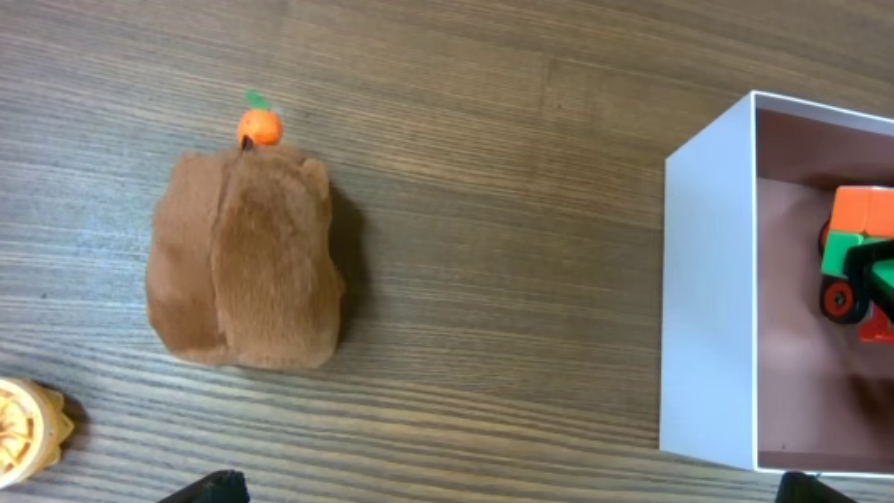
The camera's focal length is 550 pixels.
[request] For someone standing across from the camera and looking straight back at it, is the brown plush toy to the right or left of the coloured cube @ (840, 238)?
1. left
2. right
[reply] 2
[request] If this photo were flipped top-to-bottom, which side of the brown plush toy would the coloured cube @ (840, 238) be on: left or right?
1. right
2. left
[reply] 1
[request] Advising a photographer using on-camera flash on two matching objects: which risks being underexposed, the coloured cube @ (840, 238) or the brown plush toy?
1. the brown plush toy
2. the coloured cube
[reply] 2
[request] Is it correct to say that the coloured cube @ (840, 238) sits nearer to the camera than the brown plush toy?
1. yes
2. no
[reply] 2
